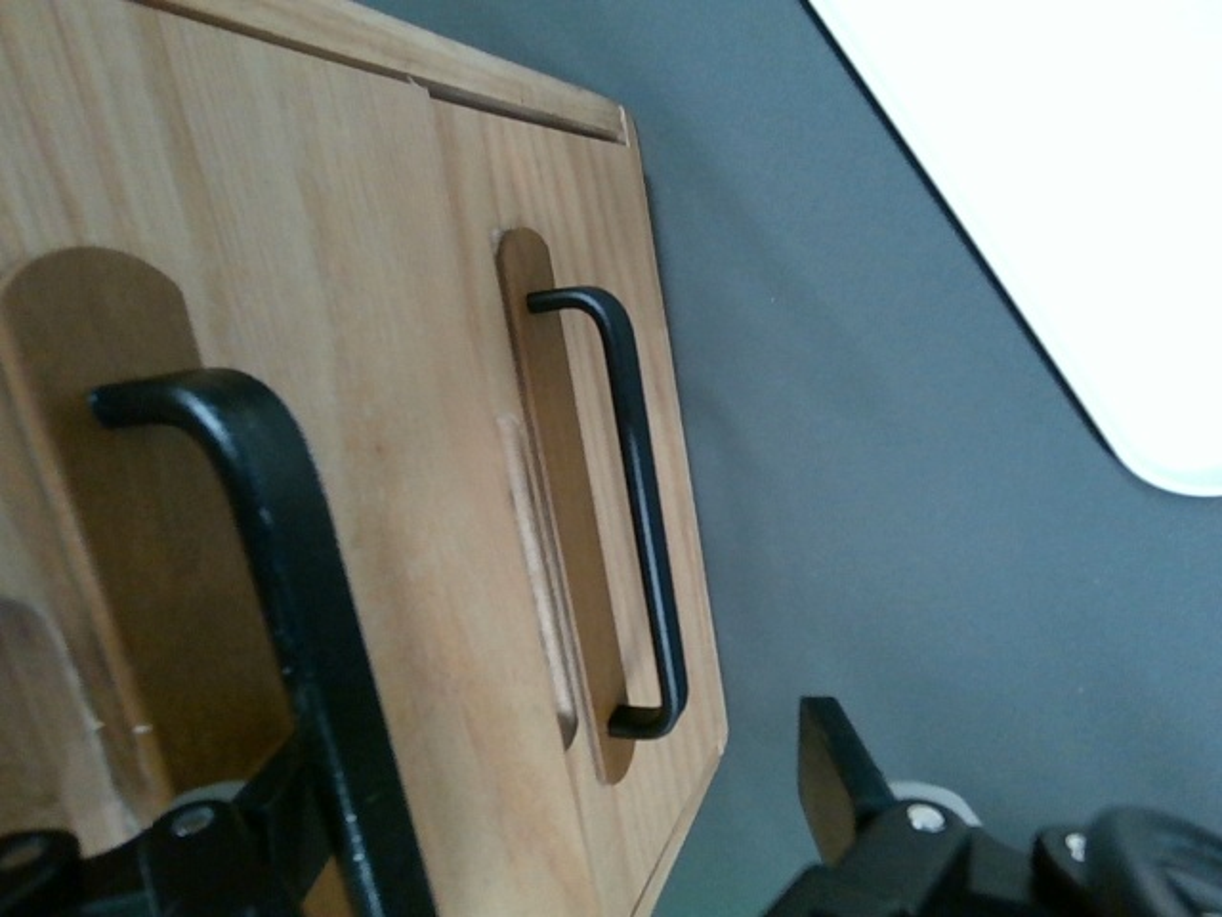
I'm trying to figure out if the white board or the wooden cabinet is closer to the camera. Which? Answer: wooden cabinet
